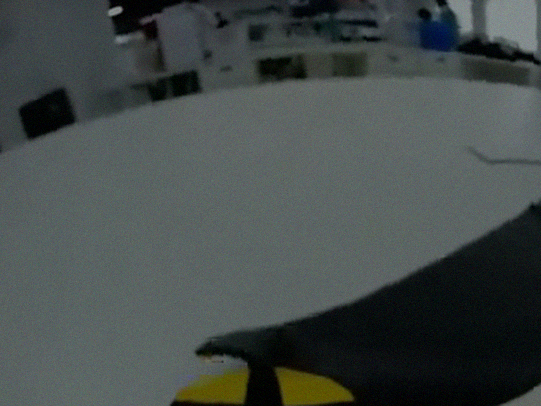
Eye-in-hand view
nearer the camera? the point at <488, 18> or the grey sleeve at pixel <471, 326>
grey sleeve at pixel <471, 326>
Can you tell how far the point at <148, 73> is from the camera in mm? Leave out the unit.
2059
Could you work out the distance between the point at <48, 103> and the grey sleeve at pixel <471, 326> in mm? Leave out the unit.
2457
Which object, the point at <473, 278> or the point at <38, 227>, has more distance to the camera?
point at <38, 227>
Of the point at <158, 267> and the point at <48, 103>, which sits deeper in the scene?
point at <48, 103>
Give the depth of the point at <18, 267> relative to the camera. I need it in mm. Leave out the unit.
255
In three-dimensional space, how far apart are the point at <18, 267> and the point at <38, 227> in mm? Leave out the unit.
86
